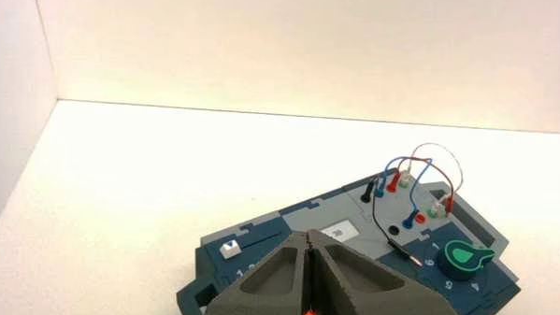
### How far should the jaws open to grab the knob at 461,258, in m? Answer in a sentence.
A grasp on the knob at 461,258 requires a jaw opening of about 0.049 meters.

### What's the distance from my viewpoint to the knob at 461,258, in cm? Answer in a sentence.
The estimated depth of the knob at 461,258 from the camera is 44.5 centimeters.

